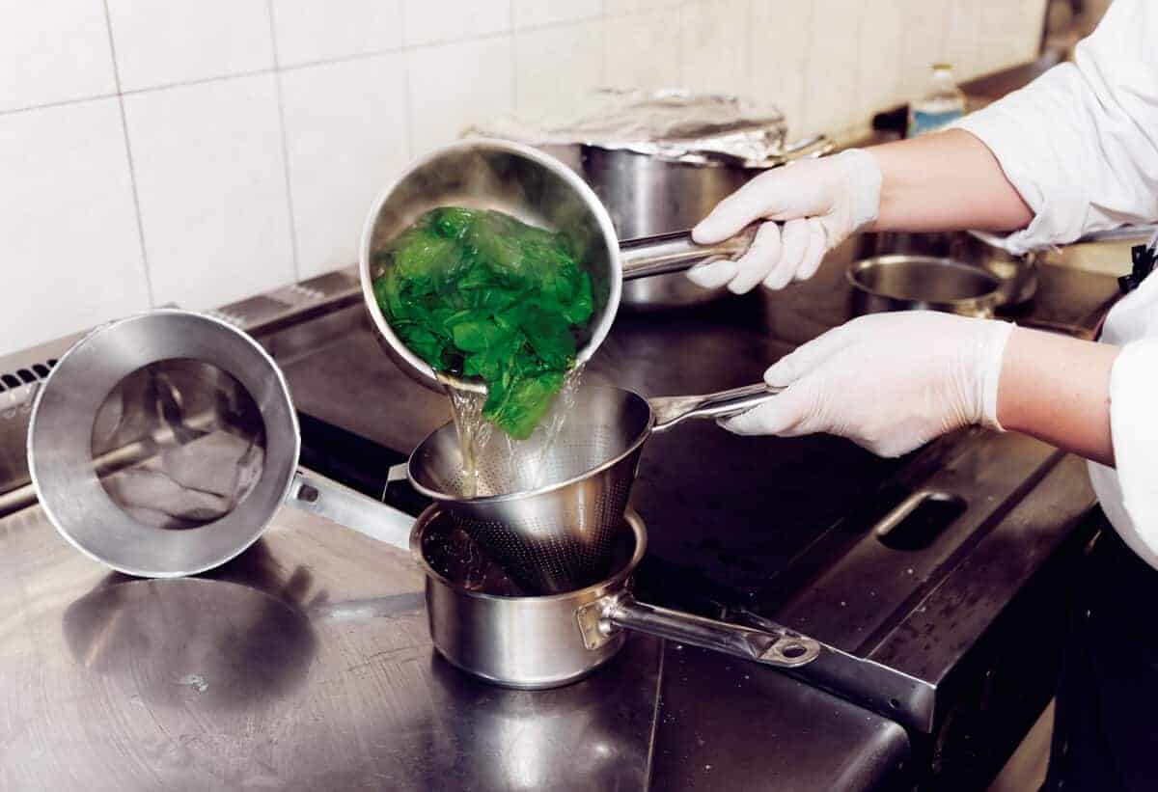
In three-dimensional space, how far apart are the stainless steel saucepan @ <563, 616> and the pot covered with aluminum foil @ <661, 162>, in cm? About 56.1 centimeters
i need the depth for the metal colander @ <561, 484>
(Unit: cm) About 112.9 centimeters
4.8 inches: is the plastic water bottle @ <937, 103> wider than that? No
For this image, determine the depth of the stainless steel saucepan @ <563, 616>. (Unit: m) About 1.173 meters
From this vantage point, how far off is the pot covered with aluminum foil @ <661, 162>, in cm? About 158.9 centimeters
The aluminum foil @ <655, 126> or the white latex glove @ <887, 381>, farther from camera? The aluminum foil
